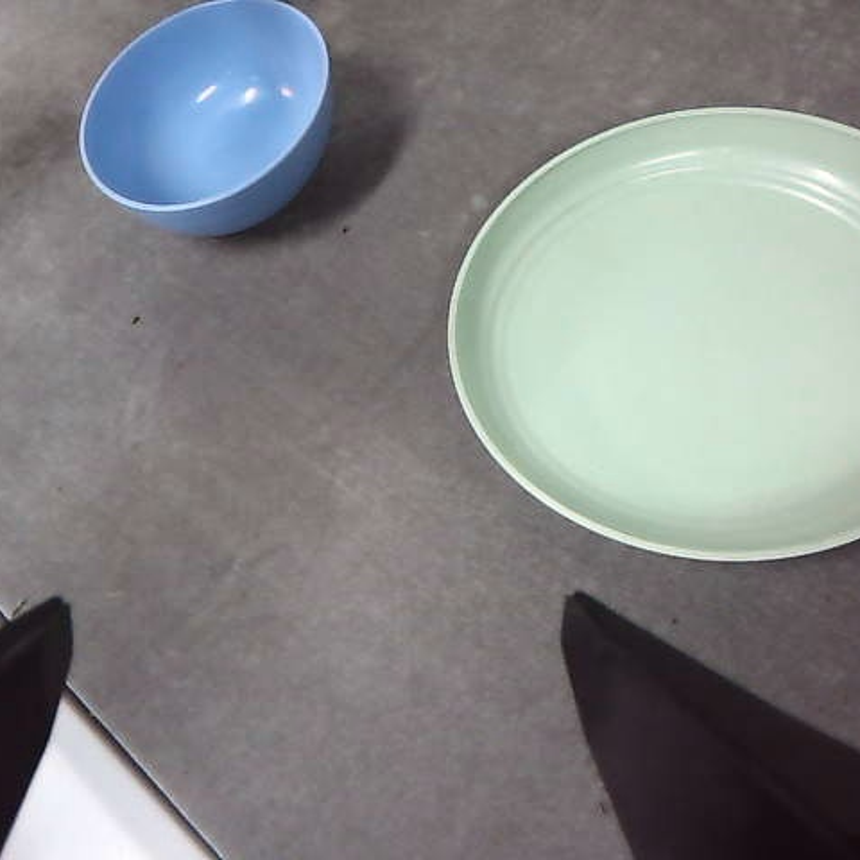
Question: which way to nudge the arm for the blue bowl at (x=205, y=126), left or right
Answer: Left.

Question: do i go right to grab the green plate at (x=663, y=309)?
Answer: Yes.

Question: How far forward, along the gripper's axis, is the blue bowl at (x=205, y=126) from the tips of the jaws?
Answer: 395 mm.

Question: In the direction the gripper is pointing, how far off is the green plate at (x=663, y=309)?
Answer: 236 mm.

